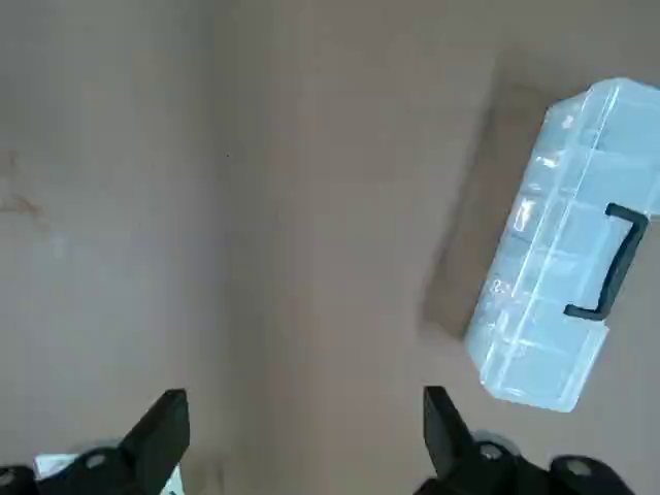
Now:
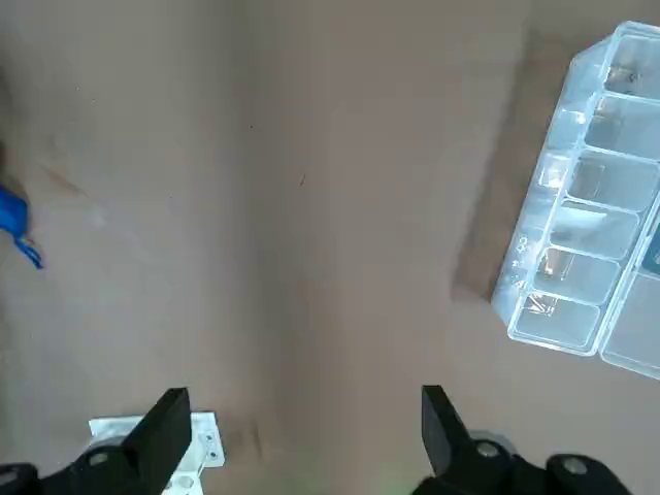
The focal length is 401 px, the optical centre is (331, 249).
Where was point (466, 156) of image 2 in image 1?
[443, 197]
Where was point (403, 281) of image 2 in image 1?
[377, 319]
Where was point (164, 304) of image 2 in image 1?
[125, 336]
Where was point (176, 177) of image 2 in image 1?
[145, 205]
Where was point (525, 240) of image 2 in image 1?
[498, 283]
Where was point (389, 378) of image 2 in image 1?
[359, 418]
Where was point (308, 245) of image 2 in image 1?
[281, 280]
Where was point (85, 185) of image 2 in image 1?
[44, 208]
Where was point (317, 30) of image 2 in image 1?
[298, 64]
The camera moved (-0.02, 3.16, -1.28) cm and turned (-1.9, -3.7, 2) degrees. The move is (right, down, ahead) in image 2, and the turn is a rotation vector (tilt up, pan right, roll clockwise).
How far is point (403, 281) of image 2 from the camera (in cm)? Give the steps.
Match in image 1: (377, 319)
Lens distortion: small
Without the rotation = (377, 319) rotated by (1.9, 3.7, -2) degrees = (405, 304)
Shift in y = 304 - 281 = 23 px
Pixels from centre = 304 - 249 = 55 px
Depth = (focal length * move down - pixels from centre * move ahead) / shift = (401 * 3.16 - 55 * (-1.28)) / 23 = (1267.16 - (-70.4)) / 23 = 1337.56 / 23 = 58.2 cm
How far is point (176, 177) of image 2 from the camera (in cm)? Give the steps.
Match in image 1: (145, 205)
Lens distortion: small
Without the rotation = (145, 205) rotated by (1.9, 3.7, -2) degrees = (173, 199)
Shift in y = 199 - 177 = 22 px
Pixels from centre = 199 - 249 = -50 px
Depth = (focal length * move down - pixels from centre * move ahead) / shift = (401 * 3.16 - (-50) * (-1.28)) / 22 = (1267.16 - 64) / 22 = 1203.16 / 22 = 54.7 cm
